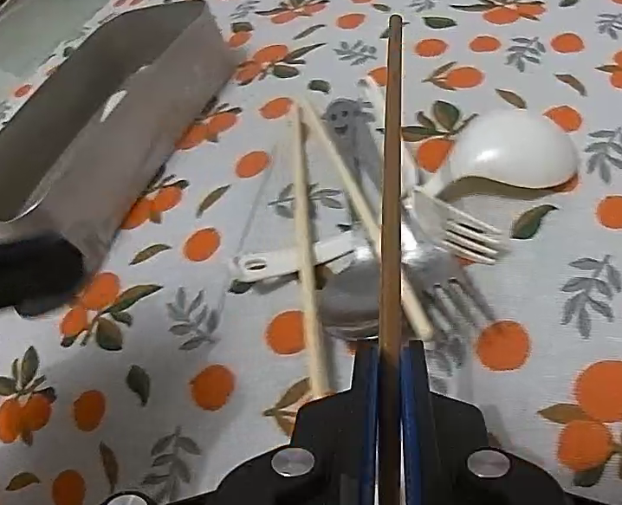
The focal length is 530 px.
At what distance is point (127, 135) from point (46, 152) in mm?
121

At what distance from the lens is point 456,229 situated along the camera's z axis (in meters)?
0.210

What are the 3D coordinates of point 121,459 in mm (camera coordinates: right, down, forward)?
(-84, 89, 210)

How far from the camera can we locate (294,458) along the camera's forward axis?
81mm

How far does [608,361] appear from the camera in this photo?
17.0 cm

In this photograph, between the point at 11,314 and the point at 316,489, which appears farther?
the point at 11,314

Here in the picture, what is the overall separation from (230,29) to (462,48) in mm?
206

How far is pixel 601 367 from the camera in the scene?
0.556 ft

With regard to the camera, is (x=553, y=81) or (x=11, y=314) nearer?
(x=553, y=81)

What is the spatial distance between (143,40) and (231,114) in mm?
138

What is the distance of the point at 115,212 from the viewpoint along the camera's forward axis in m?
0.296

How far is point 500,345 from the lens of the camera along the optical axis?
7.45 inches

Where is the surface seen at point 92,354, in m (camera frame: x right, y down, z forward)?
(-0.111, 0.052, 0.251)

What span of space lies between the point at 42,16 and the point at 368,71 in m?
0.656

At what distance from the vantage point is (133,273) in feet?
0.901

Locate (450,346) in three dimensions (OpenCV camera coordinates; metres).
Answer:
(0.052, 0.036, 0.196)

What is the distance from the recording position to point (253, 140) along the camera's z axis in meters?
0.311

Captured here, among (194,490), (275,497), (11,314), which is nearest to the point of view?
(275,497)

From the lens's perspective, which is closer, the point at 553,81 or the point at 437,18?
the point at 553,81

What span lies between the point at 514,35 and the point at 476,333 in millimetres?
210

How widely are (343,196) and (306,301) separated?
0.061 metres

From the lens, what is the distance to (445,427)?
0.091 meters

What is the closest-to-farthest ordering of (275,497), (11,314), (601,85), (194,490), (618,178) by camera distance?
(275,497) < (194,490) < (618,178) < (601,85) < (11,314)
